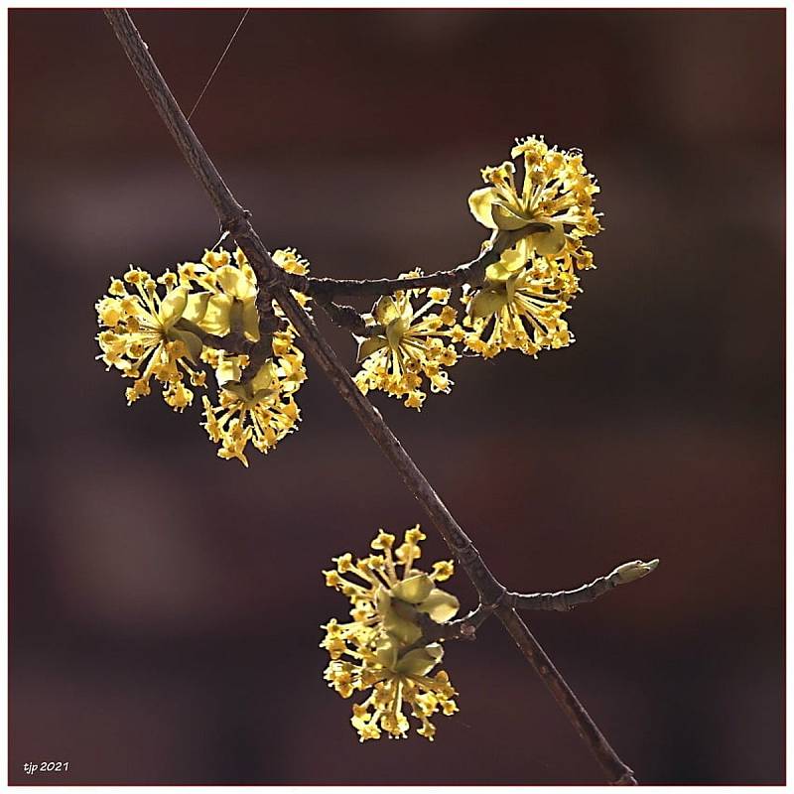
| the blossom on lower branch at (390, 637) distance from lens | 24.7 centimeters |
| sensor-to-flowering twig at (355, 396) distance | 23.8 centimeters |
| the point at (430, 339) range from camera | 26.5 centimeters |
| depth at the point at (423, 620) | 24.7 centimeters |
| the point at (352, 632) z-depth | 25.3 centimeters |
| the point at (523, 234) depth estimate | 25.3 centimeters |
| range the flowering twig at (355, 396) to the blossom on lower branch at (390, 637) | 4.4 centimeters |
